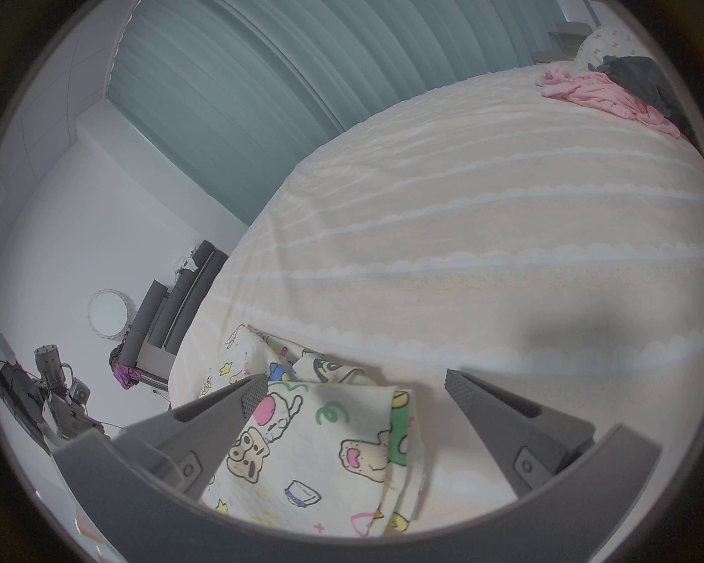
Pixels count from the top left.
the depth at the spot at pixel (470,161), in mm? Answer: The spot at pixel (470,161) sits about 199 mm away.
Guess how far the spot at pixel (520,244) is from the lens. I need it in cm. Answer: Roughly 11.7 cm.
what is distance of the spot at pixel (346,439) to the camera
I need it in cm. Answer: 8.5 cm or so.
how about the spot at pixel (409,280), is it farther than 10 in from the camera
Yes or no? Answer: No.
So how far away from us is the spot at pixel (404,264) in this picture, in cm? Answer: It's roughly 17.7 cm from the lens.
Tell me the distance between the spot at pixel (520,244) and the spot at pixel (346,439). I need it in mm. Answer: ~181 mm
